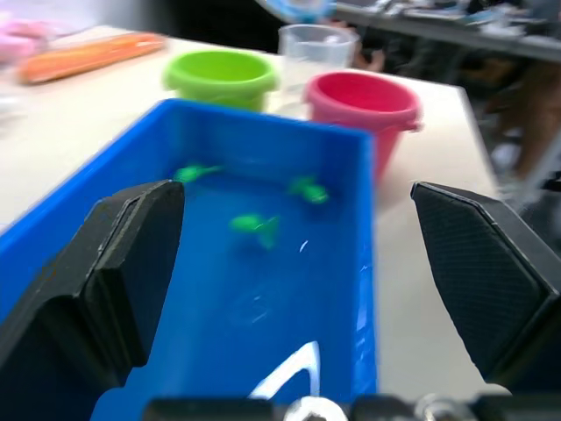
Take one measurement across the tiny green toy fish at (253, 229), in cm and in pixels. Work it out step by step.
True size ≈ 3.6 cm
Endpoints: (232, 227), (275, 233)
Size in pixels = √((275 - 232)² + (233 - 227)²) = 43 px
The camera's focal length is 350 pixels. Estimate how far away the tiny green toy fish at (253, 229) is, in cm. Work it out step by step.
Depth = focal length · true size / size in pixels = 350 · 3.6 / 43 = 29.3 cm
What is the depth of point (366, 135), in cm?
30.2
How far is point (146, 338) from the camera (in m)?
0.070
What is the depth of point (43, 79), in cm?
51.6
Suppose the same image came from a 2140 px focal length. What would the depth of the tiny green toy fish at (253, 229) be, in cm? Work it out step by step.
Depth = focal length · true size / size in pixels = 2140 · 3.6 / 43 = 179.2 cm
